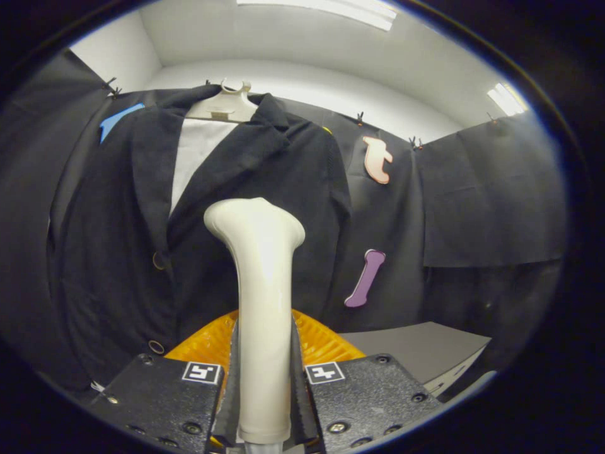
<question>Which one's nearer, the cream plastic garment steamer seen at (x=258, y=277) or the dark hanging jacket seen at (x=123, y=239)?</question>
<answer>the cream plastic garment steamer</answer>
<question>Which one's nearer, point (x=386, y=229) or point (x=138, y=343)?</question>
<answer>point (x=138, y=343)</answer>
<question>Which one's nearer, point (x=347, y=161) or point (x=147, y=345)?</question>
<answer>point (x=147, y=345)</answer>
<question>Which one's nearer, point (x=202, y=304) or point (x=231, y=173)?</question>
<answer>point (x=202, y=304)</answer>
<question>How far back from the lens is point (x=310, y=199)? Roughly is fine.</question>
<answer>about 253 mm</answer>
